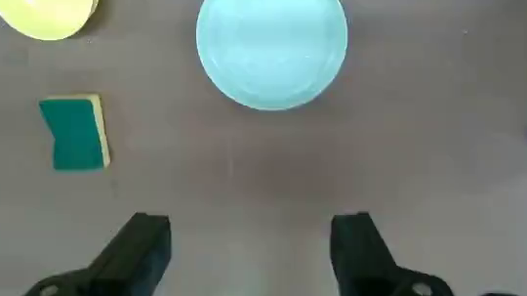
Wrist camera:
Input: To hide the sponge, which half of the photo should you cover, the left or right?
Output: left
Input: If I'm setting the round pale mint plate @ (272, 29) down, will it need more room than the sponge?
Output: yes
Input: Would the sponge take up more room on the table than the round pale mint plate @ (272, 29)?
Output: no
